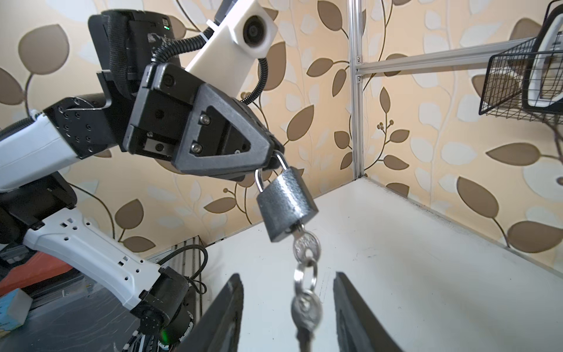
Q1. How far must the end effector move forward until its tips are level with the padlock seen at (286, 203)?
A1. about 0.028 m

Q2. Give the up/down error between the gripper's forward axis and the padlock seen at (286, 203), measured in the wrist camera view.
A2. 0.024 m up

